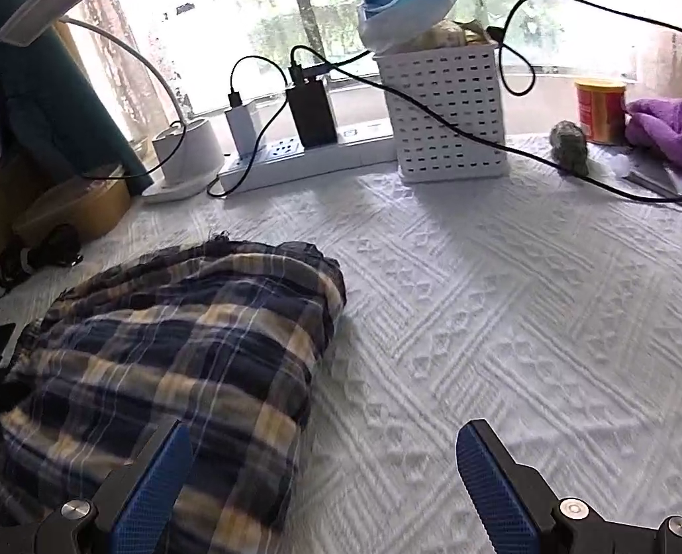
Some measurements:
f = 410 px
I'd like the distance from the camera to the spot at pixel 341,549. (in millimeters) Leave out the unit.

134

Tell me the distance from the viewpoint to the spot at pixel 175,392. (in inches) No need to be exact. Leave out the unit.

6

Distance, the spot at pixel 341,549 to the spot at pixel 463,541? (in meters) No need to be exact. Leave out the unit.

0.05

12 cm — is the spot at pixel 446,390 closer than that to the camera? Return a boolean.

False

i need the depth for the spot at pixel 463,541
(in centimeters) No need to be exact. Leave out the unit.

13

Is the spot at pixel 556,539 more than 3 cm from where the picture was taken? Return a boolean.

True

